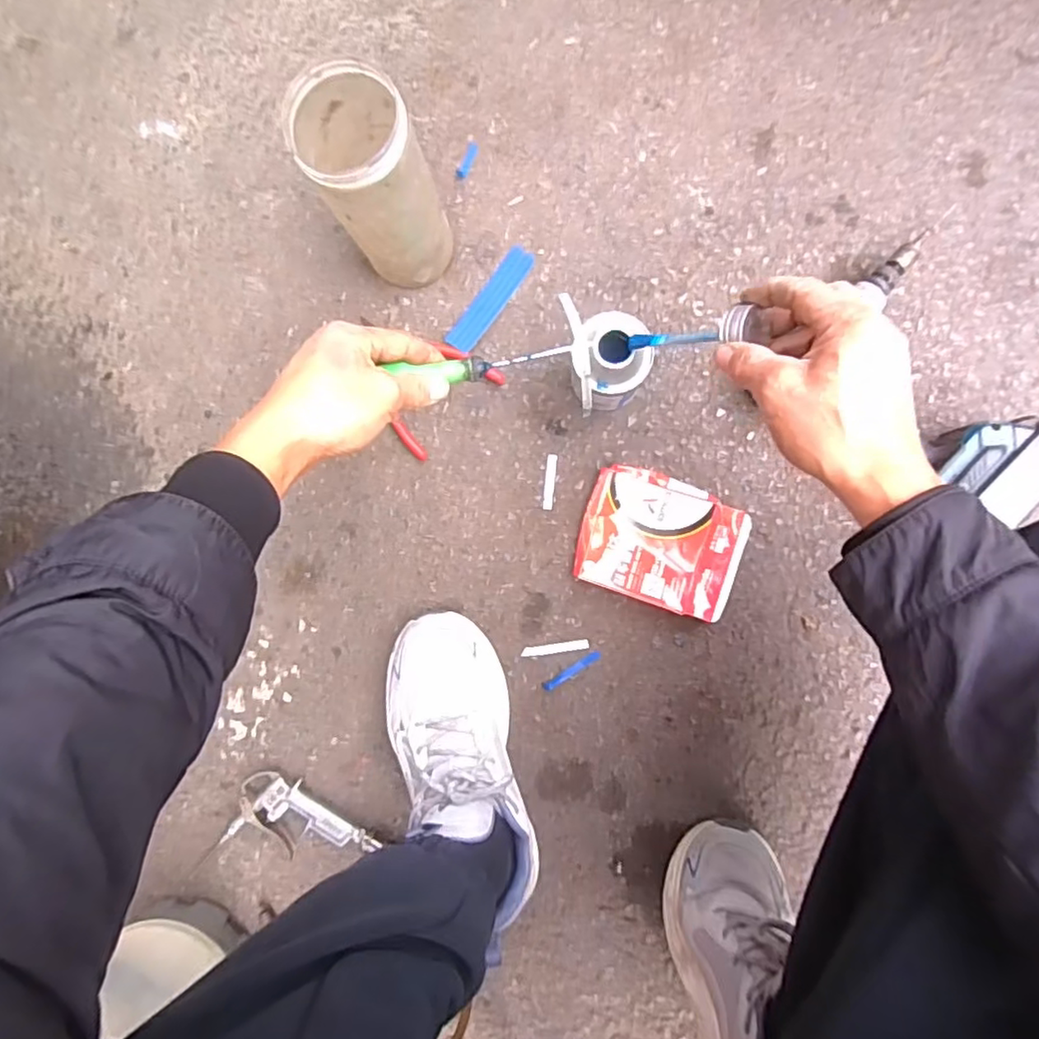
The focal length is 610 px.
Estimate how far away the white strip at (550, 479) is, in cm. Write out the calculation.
Opposite edges: (552, 454), (547, 511)
Physical size: about 5.7 cm
Apparent size = sqrt((552 - 547)^2 + (511 - 454)^2) = 57 px
Depth = focal length * physical size / apparent size = 610 * 5.7 / 57 = 61.0 cm
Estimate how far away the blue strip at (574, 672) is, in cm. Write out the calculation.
Opposite edges: (544, 690), (599, 652)
Physical size: about 6.5 cm
Apparent size = sqrt((599 - 544)^2 + (690 - 652)^2) = 67 px
Depth = focal length * physical size / apparent size = 610 * 6.5 / 67 = 59.2 cm
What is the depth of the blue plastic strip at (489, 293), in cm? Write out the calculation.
Opposite edges: (527, 251), (456, 347)
Physical size: about 11.8 cm
Apparent size = sqrt((527 - 456)^2 + (347 - 251)^2) = 119 px
Depth = focal length * physical size / apparent size = 610 * 11.8 / 119 = 60.5 cm
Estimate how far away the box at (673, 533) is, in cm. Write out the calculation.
Opposite edges: (583, 514), (738, 569)
Physical size: about 15.8 cm
Apparent size = sqrt((738 - 583)^2 + (569 - 514)^2) = 164 px
Depth = focal length * physical size / apparent size = 610 * 15.8 / 164 = 58.8 cm
